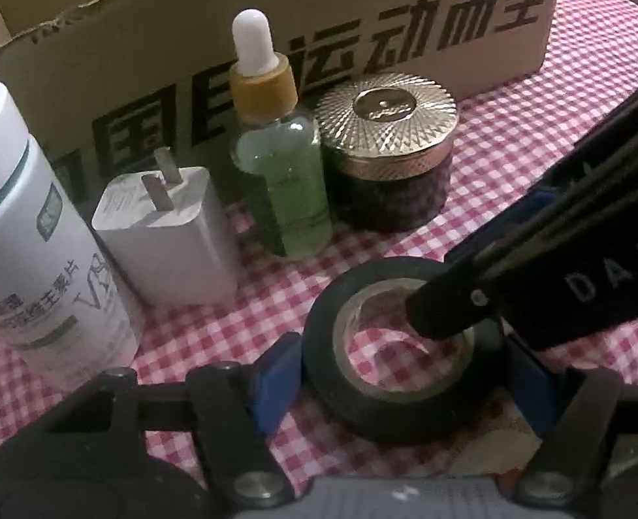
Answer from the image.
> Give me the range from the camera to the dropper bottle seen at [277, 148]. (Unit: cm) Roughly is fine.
16 cm.
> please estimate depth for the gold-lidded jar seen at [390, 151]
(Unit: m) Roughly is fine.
0.17 m.
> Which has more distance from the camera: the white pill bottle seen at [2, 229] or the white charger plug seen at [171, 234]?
The white charger plug.
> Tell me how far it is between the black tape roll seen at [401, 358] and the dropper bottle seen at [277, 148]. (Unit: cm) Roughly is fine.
8 cm.
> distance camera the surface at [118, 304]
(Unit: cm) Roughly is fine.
17 cm.
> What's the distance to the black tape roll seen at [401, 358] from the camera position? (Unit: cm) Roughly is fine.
17 cm.
